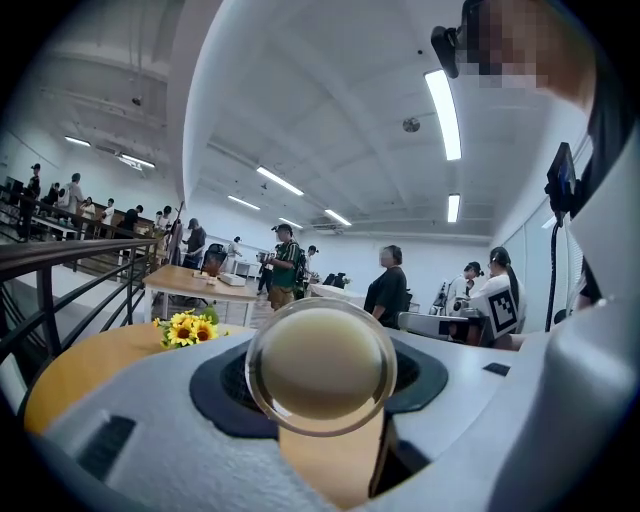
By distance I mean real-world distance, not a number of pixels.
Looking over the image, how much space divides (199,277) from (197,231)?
6.572 feet

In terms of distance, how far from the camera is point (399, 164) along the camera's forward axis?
2904mm

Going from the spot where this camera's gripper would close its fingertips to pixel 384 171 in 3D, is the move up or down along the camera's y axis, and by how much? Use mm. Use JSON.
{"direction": "up", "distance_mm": 2064}

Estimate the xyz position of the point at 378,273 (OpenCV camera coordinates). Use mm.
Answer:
(2089, 722, 5172)

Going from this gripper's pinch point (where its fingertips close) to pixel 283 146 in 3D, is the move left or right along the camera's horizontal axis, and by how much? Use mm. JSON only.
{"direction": "left", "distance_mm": 856}

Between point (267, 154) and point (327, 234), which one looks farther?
point (327, 234)

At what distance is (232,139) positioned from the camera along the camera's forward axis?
2828 mm

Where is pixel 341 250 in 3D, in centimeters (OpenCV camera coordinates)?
(89.7, -12.1, 626.3)

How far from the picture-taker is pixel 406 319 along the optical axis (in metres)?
0.20

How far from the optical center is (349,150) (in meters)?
2.90

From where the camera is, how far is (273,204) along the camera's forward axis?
617.9 cm

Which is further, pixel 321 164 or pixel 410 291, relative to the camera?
pixel 410 291

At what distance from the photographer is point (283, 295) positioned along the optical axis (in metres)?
2.03

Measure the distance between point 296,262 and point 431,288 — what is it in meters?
4.20

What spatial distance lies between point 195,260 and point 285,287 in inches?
88.22

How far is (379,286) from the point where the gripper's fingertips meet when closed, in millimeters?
1453

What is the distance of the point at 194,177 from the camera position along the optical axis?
337.3 cm

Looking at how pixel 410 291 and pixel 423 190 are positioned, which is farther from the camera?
pixel 410 291

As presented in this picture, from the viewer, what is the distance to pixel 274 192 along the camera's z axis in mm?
5183

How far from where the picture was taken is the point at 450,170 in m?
2.46

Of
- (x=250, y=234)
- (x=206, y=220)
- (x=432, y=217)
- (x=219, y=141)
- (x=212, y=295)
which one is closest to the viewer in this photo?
(x=212, y=295)

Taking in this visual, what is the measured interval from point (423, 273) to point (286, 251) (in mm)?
4299

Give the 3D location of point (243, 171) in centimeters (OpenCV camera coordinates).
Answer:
(-234.7, -251.7, 401.5)

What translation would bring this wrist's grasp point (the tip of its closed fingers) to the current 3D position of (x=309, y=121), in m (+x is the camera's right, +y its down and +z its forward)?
(-0.207, -2.545, 2.199)

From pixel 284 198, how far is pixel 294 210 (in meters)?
1.04

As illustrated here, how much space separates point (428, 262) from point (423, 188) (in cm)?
226.4

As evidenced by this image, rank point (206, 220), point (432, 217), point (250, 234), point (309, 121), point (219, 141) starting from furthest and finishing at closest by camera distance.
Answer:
1. point (250, 234)
2. point (206, 220)
3. point (432, 217)
4. point (219, 141)
5. point (309, 121)
